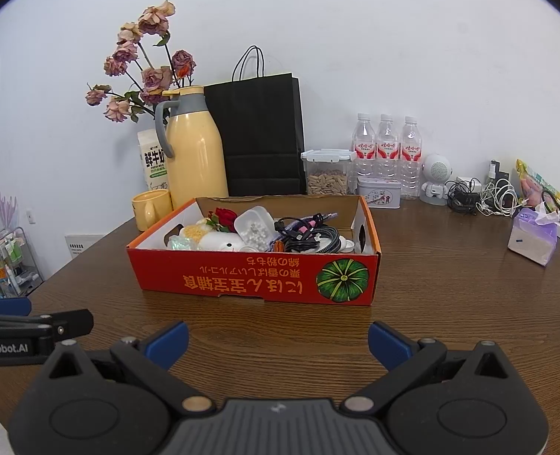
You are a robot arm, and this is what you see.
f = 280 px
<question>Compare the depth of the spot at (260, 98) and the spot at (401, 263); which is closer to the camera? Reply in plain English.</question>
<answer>The spot at (401, 263) is the nearer one.</answer>
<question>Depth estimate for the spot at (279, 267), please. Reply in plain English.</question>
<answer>Its depth is about 0.309 m.</answer>
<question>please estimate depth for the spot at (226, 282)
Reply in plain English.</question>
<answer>0.334 m from the camera.</answer>
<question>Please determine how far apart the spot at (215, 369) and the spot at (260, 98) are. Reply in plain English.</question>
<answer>Around 0.605 m, point to point.</answer>
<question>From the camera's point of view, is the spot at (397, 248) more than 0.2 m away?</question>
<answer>Yes.</answer>
